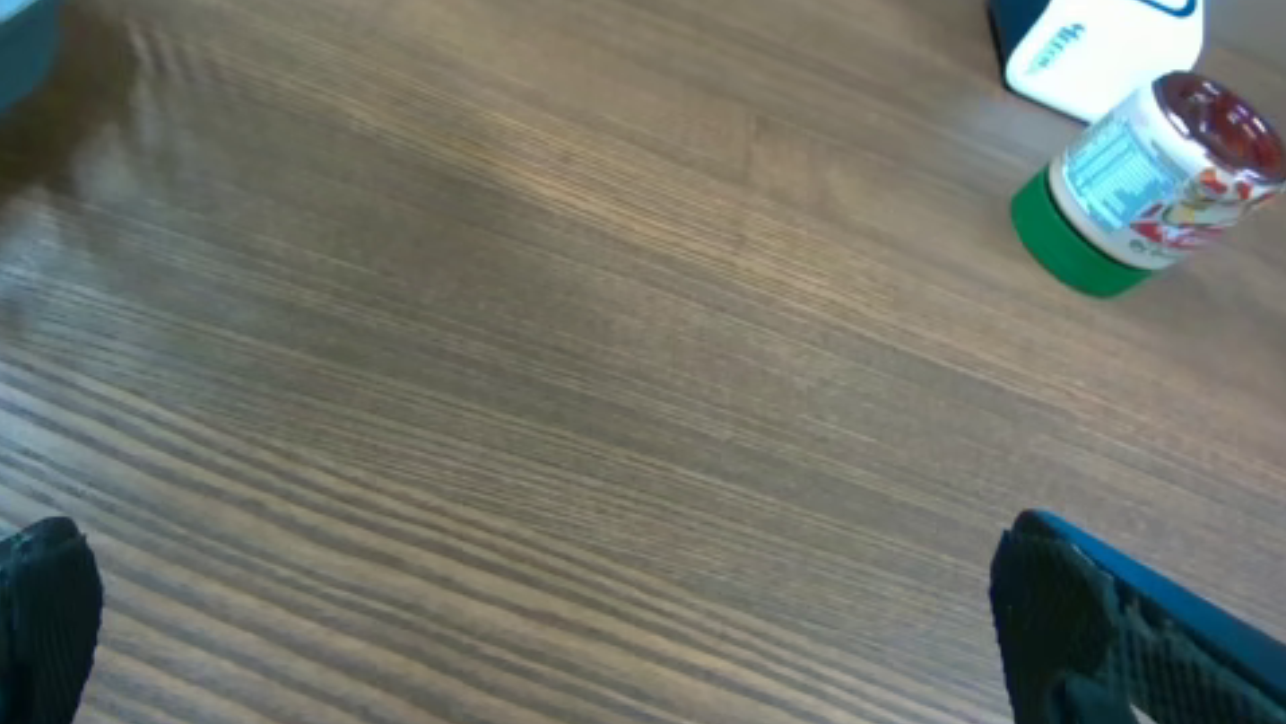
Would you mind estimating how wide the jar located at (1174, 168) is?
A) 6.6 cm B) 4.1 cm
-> A
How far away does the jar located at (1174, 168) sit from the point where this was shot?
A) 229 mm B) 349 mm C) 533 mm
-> B
